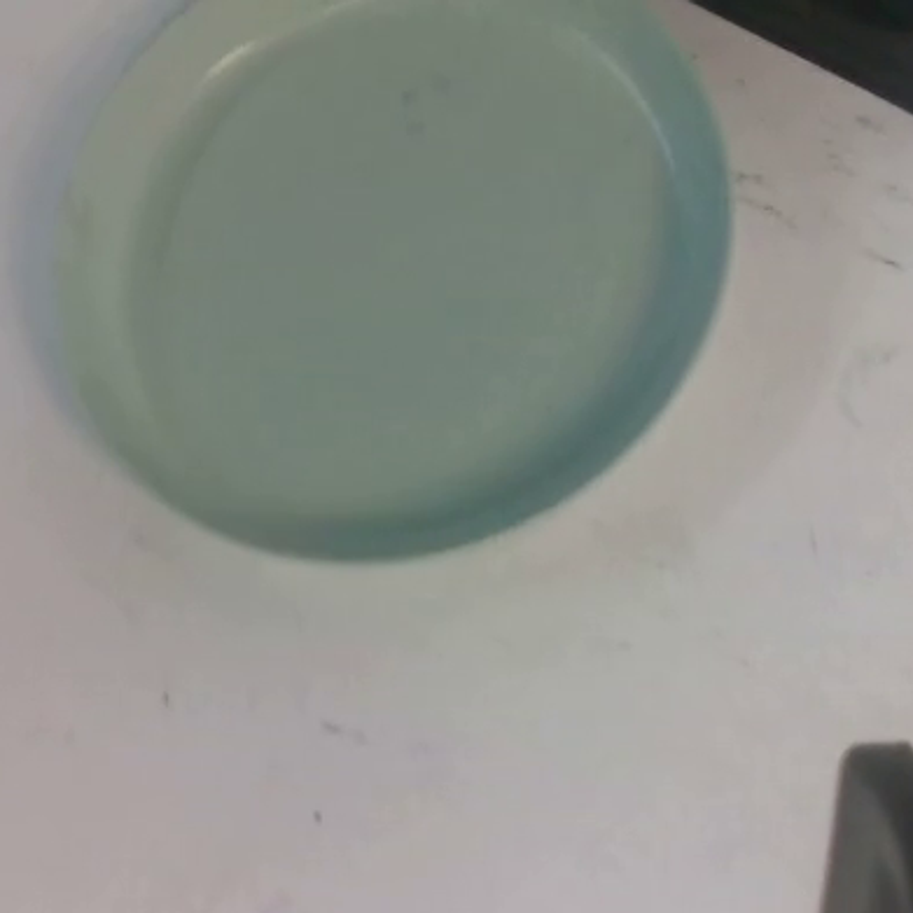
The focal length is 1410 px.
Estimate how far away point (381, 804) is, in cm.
37.2
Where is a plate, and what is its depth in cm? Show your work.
Location: (395, 251)
Edge pixels: (59, 279), (722, 279)
Span in the image = 722 - 59 = 663 px
Physical span ~ 19.3 cm
Depth = focal length * physical span / span in the image = 1410 * 19.3 / 663 = 41.0 cm
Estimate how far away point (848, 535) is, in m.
0.364
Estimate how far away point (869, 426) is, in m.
0.370
